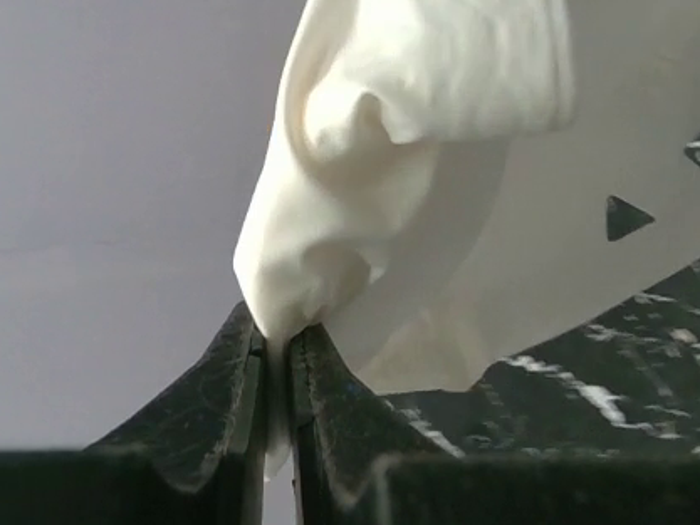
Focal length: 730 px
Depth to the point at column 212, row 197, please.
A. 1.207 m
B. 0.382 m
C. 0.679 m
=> C
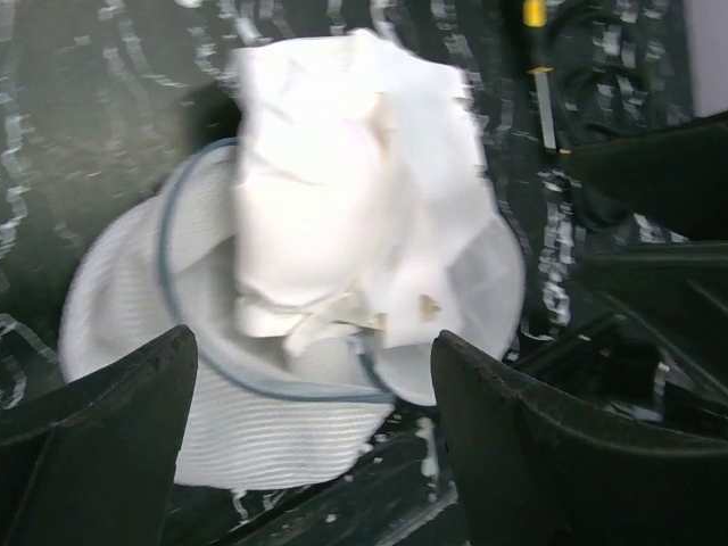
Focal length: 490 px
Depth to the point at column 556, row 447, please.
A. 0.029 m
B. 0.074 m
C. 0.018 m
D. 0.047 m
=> B
